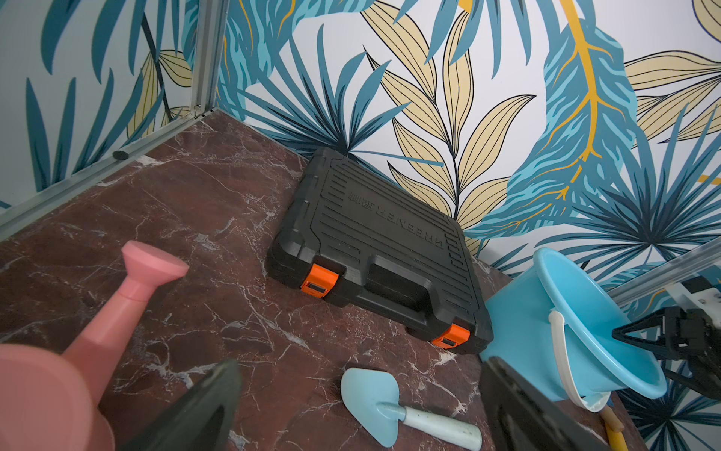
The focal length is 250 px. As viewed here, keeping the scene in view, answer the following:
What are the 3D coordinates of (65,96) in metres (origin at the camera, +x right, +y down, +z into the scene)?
(-0.346, -0.140, 0.296)

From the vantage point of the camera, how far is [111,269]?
0.266m

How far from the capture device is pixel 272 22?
1.515ft

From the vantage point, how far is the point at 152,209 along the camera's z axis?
32.7cm

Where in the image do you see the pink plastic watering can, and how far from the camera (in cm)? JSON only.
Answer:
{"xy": [97, 339], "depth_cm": 16.4}

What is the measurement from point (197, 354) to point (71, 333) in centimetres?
10.1

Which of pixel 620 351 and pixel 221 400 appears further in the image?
pixel 620 351

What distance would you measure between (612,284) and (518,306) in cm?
61.0

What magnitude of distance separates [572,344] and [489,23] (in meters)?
0.489

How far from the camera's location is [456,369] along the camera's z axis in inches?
16.45

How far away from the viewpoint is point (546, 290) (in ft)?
1.169

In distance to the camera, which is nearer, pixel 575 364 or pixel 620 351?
pixel 575 364

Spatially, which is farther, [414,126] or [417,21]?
[414,126]

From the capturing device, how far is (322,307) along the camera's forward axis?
362 mm

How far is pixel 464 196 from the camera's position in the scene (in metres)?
0.630

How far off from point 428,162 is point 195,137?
18.56 inches

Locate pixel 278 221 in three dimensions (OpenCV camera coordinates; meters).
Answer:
(-0.135, -0.005, 0.421)

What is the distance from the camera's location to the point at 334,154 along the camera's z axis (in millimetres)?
489
